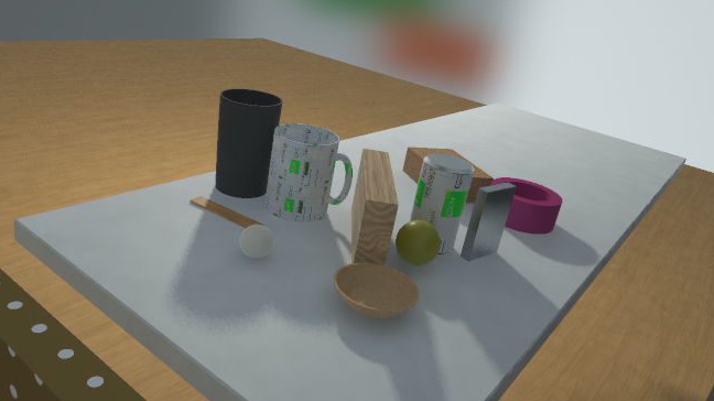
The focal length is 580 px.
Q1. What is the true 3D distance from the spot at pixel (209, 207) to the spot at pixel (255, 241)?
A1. ~14.6 centimetres

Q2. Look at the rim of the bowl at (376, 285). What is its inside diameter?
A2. ~8.9 centimetres

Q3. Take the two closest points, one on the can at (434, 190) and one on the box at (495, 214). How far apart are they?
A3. ~1.3 centimetres

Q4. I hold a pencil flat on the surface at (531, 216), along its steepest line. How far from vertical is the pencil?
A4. ~0°

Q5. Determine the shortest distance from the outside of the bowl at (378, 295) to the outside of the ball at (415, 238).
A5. ~5.0 centimetres

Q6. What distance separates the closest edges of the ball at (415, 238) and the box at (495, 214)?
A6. ~4.8 centimetres

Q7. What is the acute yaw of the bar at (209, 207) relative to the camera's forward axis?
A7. ~64°

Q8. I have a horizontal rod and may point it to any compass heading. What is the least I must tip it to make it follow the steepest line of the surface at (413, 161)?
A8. ~89°

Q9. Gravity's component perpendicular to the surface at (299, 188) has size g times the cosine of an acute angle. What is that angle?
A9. ~90°

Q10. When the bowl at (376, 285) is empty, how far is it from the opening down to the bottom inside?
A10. ~2.0 centimetres

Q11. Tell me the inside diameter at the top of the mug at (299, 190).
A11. ~8.6 centimetres

